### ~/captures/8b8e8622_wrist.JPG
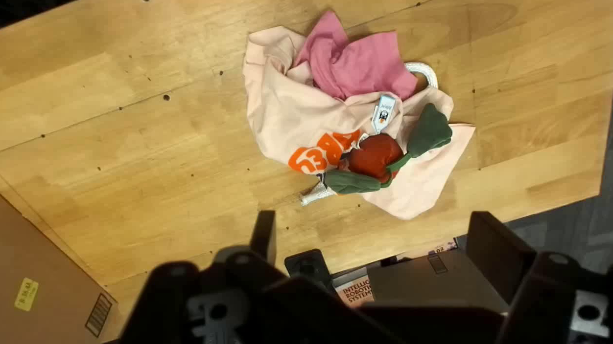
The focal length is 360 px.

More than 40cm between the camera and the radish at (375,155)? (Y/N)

Y

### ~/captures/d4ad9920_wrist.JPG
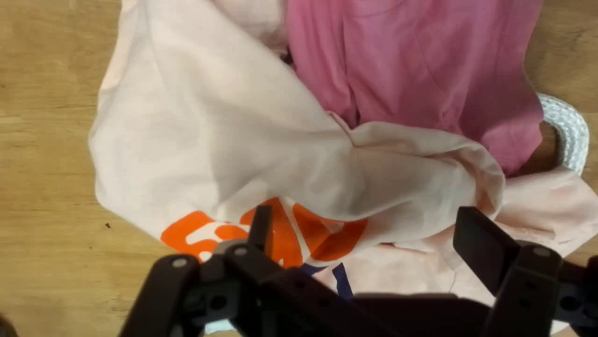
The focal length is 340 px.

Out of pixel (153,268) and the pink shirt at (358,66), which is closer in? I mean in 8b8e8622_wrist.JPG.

the pink shirt at (358,66)

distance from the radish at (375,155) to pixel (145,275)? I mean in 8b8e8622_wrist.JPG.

~50.8cm

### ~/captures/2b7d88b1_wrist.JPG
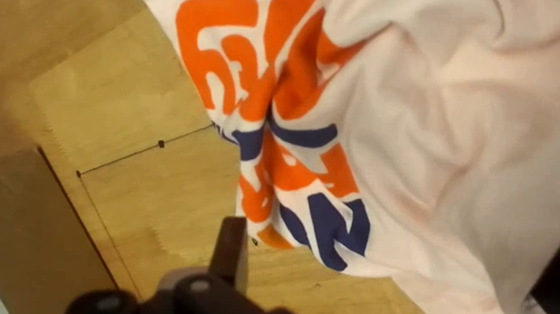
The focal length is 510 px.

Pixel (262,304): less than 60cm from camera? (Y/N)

Y

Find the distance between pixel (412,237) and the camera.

~17.8cm

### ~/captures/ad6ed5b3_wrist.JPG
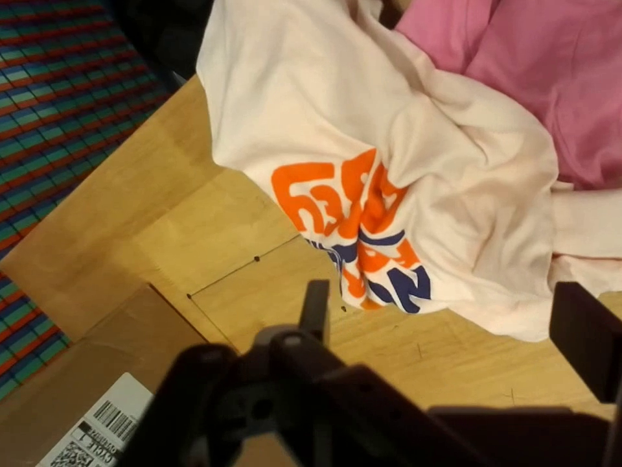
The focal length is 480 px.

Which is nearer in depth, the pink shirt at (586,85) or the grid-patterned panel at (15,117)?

the pink shirt

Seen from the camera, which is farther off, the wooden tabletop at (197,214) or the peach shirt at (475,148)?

the wooden tabletop

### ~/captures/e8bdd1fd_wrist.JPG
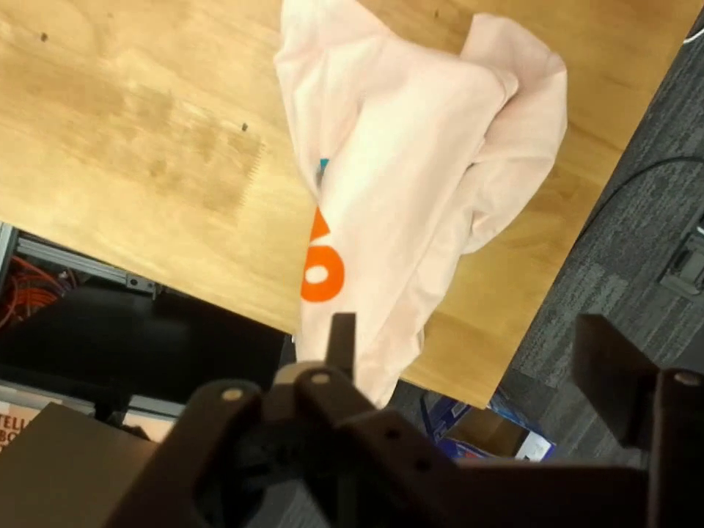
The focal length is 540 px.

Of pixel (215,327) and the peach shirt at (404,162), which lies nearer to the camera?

the peach shirt at (404,162)

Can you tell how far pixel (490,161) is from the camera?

~39.3cm

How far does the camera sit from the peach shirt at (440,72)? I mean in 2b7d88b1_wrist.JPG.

~15.8cm

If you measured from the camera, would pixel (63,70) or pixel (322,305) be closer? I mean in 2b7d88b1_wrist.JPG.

pixel (322,305)

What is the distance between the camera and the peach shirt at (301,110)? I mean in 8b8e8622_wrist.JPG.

~49.4cm

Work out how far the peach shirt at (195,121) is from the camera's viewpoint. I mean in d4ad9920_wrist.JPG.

~15.6cm

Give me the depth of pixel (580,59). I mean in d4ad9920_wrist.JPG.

~19.5cm

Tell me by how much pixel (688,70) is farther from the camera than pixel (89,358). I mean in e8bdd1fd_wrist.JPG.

~32.1cm

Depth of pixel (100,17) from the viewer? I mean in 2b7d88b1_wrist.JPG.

~32.9cm

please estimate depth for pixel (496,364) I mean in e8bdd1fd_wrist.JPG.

~49.7cm

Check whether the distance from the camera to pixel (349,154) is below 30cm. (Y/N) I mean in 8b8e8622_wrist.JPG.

N

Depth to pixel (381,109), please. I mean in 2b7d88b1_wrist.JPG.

~15.4cm

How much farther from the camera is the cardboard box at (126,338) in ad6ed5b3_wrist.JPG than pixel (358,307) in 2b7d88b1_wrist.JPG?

16.6cm

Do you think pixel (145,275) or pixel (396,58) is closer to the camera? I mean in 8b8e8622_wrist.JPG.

pixel (396,58)

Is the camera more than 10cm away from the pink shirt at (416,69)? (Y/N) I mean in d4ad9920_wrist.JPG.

Y

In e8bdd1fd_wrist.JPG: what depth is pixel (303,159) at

~42.2cm

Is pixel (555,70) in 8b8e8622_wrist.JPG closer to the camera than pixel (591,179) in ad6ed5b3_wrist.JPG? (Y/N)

N

